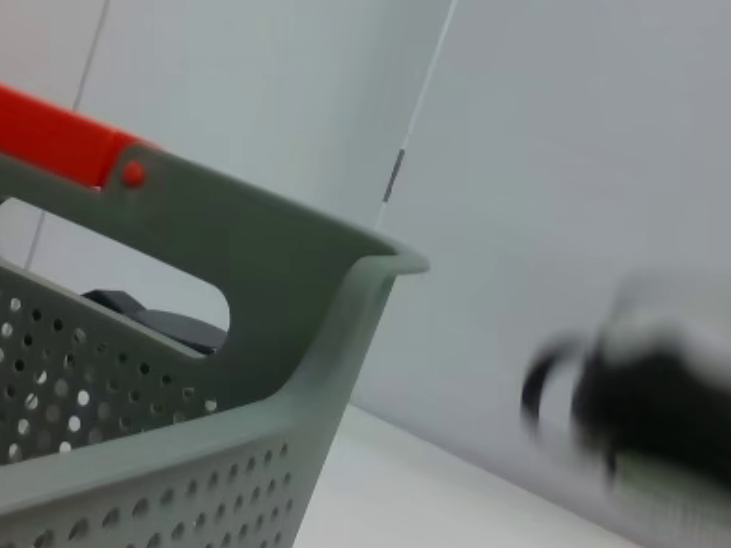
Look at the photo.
point (185,54) vs point (468,388) farther ... Point (468,388)
sensor-to-point (265,114) distance ... 69.4 cm
point (616,282) depth estimate ... 81.9 cm
farther from camera (point (28,172) vs point (534,539)) ... Point (534,539)
distance between point (468,388) and point (534,539) ... 15.3 cm
point (2,446) depth estimate ... 40.8 cm
